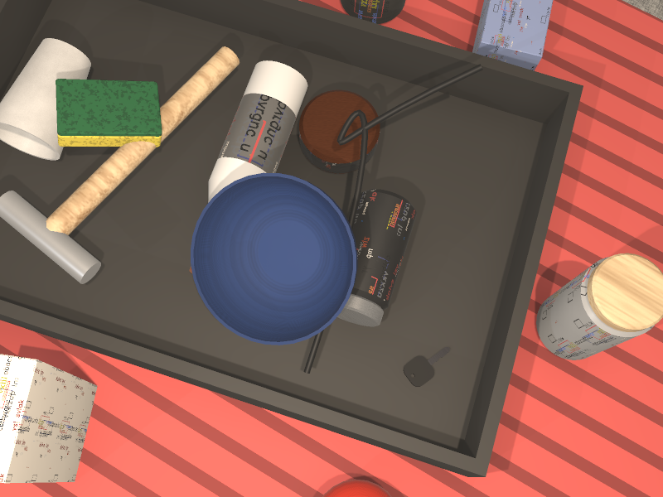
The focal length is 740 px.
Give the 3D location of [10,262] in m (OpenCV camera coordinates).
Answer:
(-0.326, 0.015, 0.757)

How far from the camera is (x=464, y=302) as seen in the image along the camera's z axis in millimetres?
760

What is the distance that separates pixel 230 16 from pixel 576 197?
1.398 feet

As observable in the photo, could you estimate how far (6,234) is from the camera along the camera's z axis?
2.513 feet

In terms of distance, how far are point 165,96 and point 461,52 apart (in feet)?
1.056

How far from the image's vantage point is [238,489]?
703mm

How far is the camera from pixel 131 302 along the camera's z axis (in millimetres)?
749

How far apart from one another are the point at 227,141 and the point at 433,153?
8.76 inches

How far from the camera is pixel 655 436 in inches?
28.75

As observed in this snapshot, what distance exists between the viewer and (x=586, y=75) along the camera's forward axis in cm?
84.7

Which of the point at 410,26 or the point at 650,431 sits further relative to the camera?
the point at 410,26

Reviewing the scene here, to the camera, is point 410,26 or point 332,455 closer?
point 332,455

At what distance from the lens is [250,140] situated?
2.429ft

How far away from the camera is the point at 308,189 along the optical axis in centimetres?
67.2

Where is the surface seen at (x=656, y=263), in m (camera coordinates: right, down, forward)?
(0.342, 0.016, 0.783)

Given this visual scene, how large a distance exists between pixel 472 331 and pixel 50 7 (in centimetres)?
59.2

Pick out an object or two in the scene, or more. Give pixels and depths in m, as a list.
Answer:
- jar (378, 253): 0.707 m
- hammer (108, 178): 0.724 m

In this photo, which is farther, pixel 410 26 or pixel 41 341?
pixel 410 26
